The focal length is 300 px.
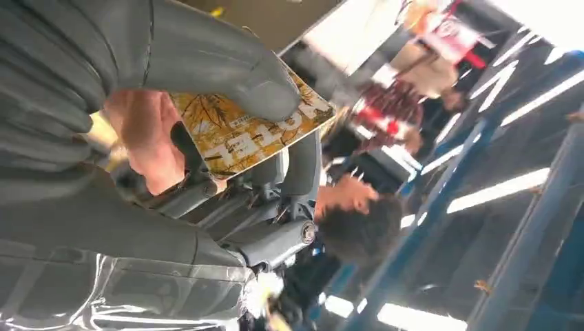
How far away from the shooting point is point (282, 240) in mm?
123

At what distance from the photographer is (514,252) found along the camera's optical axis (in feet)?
6.515

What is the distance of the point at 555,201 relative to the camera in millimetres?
2097

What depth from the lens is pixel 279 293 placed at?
6.128ft

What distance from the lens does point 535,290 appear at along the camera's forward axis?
1.813m

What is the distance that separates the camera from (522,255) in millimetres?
1979

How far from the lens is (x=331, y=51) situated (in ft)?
2.141

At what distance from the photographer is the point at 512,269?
1951 millimetres

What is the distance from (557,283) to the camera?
69.35 inches

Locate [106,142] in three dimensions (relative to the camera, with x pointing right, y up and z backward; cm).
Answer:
(-36.4, 4.9, -57.7)
